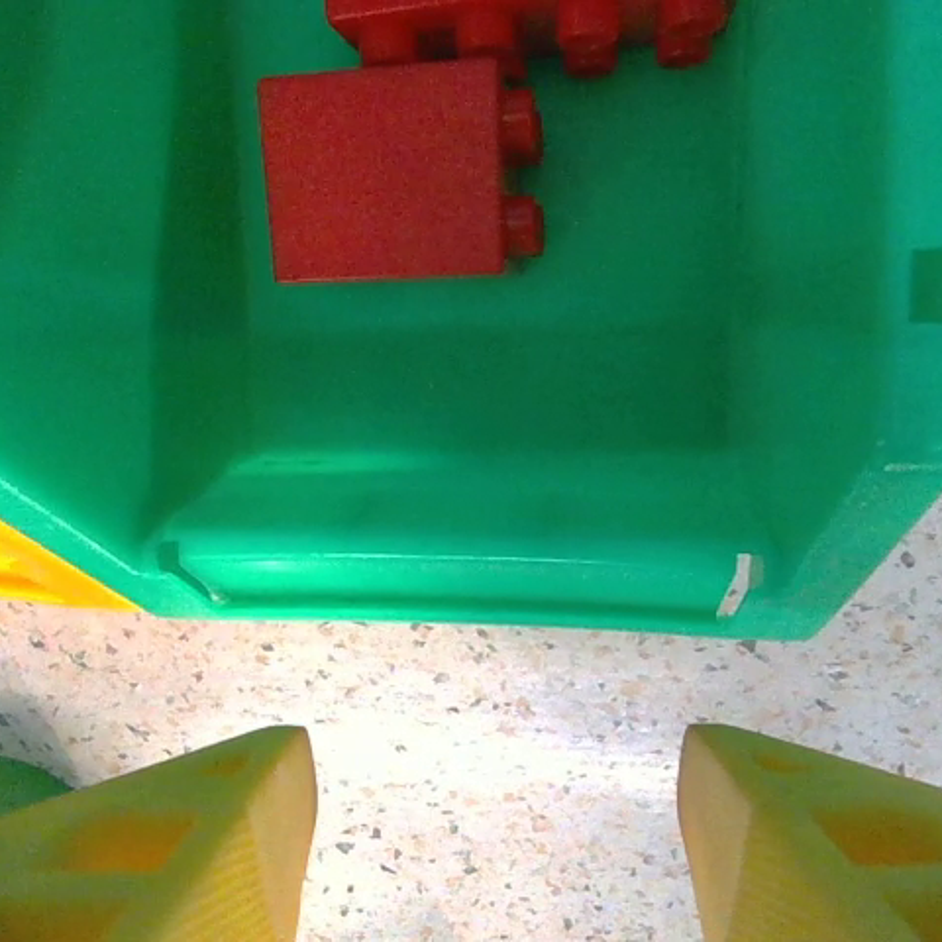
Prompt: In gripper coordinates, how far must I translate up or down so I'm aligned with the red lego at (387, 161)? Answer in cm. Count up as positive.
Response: 6.4

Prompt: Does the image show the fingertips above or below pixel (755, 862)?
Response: above

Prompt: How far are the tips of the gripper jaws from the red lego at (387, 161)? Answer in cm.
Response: 8.9

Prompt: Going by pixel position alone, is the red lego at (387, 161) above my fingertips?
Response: yes

